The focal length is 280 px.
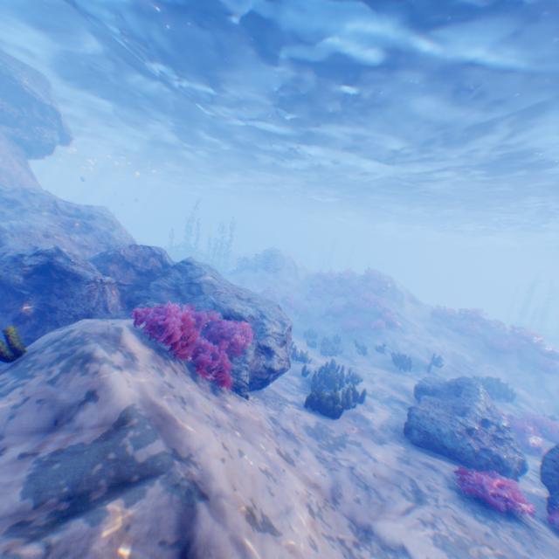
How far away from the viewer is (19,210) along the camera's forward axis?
11922 millimetres

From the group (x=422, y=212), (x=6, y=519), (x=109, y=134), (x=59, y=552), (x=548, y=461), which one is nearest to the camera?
(x=59, y=552)

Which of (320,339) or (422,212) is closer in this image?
(320,339)

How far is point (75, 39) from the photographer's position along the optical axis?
43.0ft

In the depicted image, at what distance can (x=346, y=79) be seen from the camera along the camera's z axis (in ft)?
39.9

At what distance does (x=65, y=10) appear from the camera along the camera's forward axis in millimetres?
11227

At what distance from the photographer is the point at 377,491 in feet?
17.2

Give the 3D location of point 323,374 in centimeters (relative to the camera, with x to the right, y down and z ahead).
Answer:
(188, 403, 1190)

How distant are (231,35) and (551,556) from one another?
1646 centimetres

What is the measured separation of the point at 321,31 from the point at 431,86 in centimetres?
515

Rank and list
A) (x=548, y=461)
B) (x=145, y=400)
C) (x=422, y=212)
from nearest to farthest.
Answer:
1. (x=145, y=400)
2. (x=548, y=461)
3. (x=422, y=212)

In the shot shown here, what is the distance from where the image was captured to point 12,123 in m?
16.1

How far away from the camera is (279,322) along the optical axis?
905 cm

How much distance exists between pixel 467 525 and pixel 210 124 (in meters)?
23.3

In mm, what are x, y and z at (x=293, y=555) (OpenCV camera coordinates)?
(149, 2856, 2896)

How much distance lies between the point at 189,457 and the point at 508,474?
825 cm

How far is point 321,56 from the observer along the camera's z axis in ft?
36.2

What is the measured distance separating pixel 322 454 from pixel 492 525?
119 inches

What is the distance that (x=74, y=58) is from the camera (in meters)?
14.7

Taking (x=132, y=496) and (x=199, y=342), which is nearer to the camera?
(x=132, y=496)

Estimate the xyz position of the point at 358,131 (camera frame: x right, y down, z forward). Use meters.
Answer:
(4.77, -8.94, 16.88)

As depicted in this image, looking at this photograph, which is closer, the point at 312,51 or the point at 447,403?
the point at 447,403

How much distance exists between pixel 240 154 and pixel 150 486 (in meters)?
27.3
